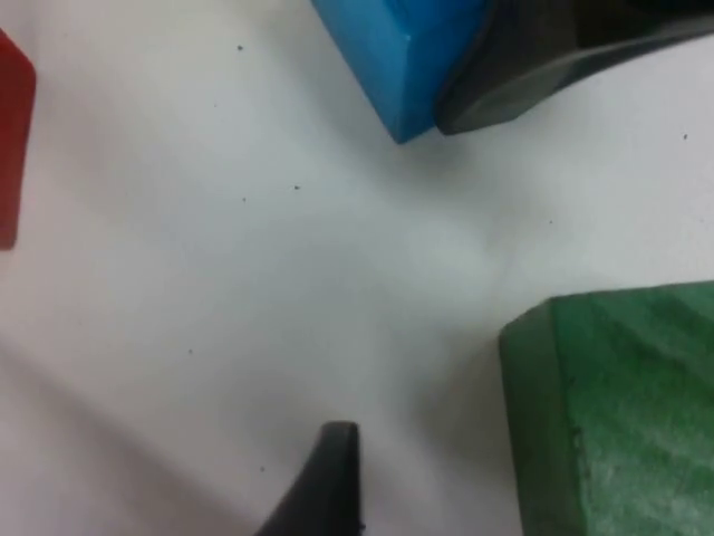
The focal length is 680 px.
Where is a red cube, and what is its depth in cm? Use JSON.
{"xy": [18, 78], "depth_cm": 17.1}
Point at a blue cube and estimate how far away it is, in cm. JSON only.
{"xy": [403, 45], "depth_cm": 12.5}
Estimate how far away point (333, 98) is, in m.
0.173
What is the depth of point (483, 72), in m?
0.124
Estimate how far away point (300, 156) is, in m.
0.170
